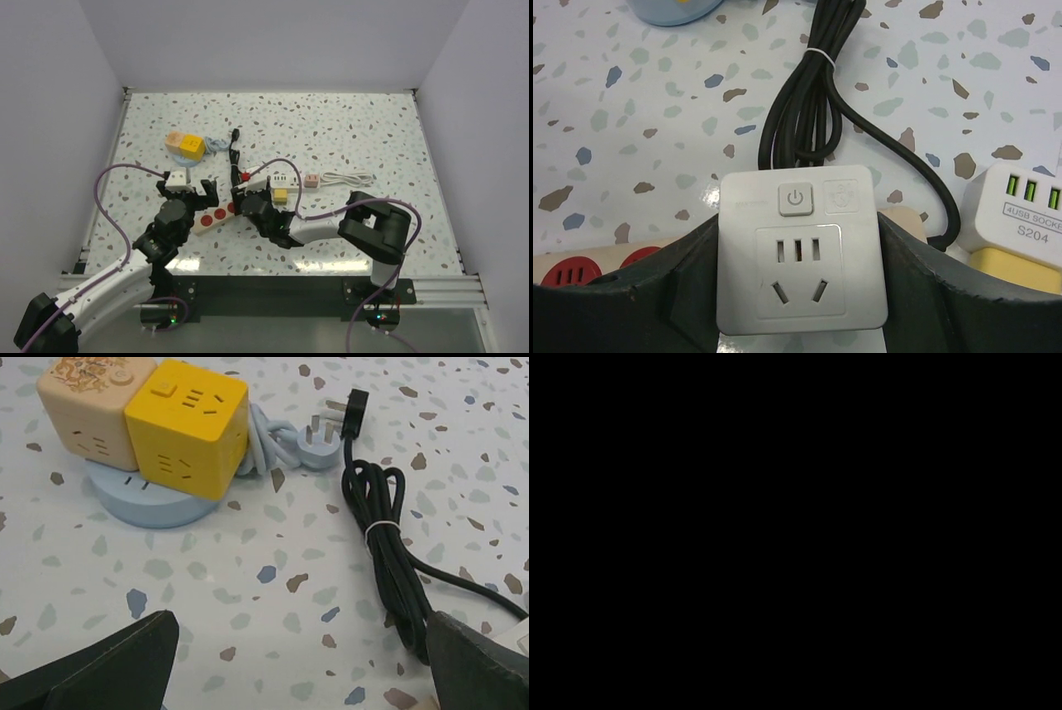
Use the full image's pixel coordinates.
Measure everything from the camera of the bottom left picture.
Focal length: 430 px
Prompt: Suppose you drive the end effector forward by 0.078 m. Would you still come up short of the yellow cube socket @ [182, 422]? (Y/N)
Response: Y

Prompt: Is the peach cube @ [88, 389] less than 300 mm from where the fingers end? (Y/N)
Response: Y

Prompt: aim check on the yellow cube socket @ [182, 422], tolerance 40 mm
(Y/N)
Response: N

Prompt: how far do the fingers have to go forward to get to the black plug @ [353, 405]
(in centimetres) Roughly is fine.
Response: Approximately 26 cm

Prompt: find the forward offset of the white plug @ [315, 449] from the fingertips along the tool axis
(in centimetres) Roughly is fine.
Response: Approximately 21 cm

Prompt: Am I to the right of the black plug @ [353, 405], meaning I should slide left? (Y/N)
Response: N

